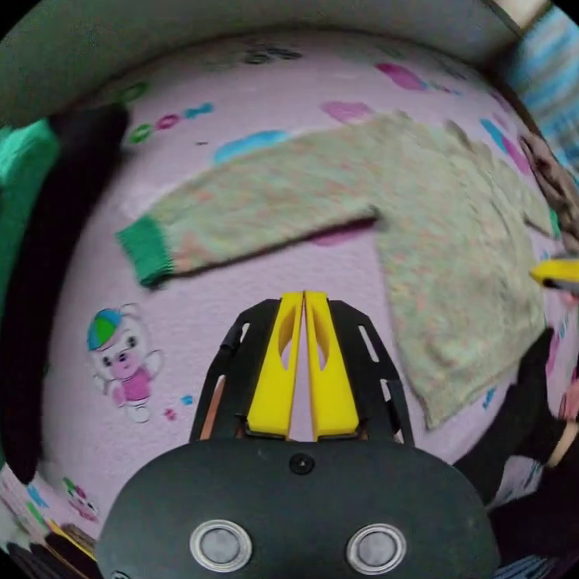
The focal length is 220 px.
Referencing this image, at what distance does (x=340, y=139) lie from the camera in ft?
0.841

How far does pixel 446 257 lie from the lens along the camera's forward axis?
0.236 meters

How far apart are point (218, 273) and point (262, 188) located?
0.353ft

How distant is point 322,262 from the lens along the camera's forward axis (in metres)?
0.228

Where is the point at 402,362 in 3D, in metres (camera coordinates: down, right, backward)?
(0.081, 0.127, -0.218)

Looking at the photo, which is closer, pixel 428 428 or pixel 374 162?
pixel 428 428

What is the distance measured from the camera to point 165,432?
7.43 inches

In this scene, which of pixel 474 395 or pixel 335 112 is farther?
pixel 335 112

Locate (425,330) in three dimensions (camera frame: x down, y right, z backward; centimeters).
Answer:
(4.5, 15.7, -22.1)

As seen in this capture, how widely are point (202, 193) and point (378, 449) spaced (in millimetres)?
269

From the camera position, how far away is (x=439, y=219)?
0.801ft

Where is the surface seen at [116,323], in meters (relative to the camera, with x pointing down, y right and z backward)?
(0.036, -0.195, -0.201)

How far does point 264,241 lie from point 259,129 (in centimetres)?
16.6

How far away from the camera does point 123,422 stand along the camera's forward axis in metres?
0.184

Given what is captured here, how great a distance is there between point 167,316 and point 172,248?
7.3 centimetres

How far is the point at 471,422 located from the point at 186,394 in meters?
0.385

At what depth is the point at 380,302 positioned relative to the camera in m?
0.227

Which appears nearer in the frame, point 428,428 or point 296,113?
point 428,428

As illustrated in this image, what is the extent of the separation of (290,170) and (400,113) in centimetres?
26.0

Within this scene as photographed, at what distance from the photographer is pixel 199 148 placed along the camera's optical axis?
9.39 inches

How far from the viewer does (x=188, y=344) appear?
0.206 metres
